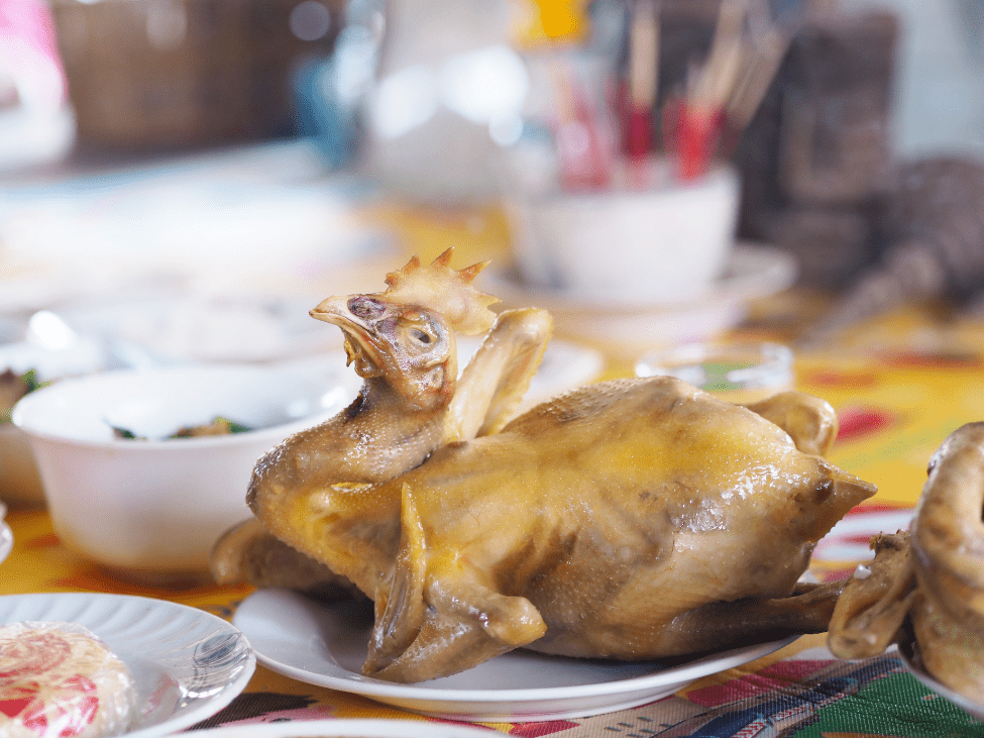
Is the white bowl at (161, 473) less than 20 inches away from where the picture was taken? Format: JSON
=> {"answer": false}
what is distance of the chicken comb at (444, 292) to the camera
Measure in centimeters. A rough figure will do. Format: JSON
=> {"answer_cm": 59}
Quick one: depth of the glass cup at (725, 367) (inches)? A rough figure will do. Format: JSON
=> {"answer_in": 32}
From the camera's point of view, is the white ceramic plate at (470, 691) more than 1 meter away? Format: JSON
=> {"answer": false}
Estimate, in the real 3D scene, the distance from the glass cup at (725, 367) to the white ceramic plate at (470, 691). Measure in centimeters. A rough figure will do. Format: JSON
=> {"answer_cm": 32}
